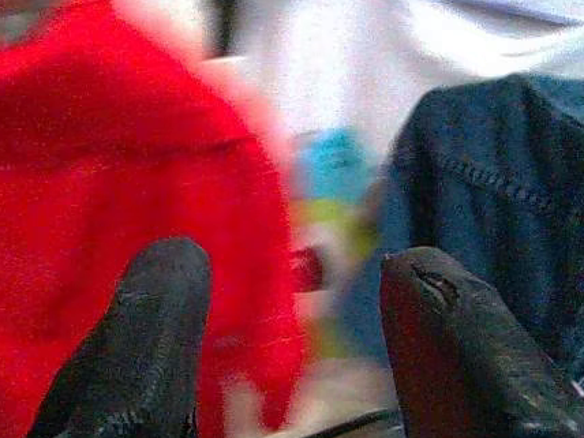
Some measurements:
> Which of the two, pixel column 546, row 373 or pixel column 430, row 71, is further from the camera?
Pixel column 430, row 71.
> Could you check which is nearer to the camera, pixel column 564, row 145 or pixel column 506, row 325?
Pixel column 506, row 325.
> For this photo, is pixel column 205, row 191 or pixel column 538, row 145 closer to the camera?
Pixel column 205, row 191.
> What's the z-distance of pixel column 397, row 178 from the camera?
About 425 mm.
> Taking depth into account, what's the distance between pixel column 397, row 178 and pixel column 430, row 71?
About 116 mm.
